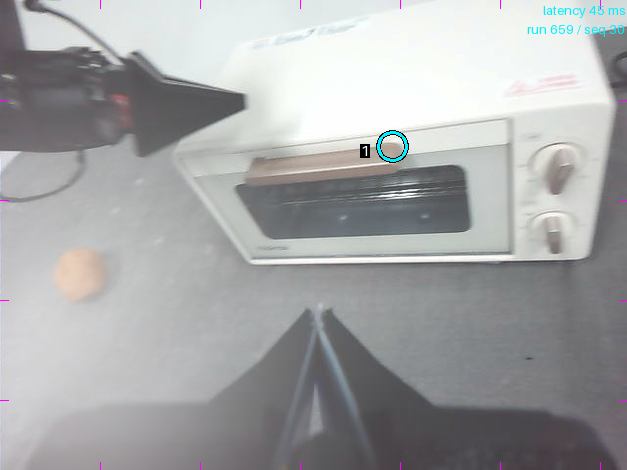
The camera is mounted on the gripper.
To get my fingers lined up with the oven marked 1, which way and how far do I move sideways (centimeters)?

The lateral move that lines the hand up with the oven marked 1 is 5.7 cm to the right.

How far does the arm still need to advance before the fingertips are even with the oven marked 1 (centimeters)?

For the fingertips to be even with the oven marked 1, the arm must advance 23.8 cm.

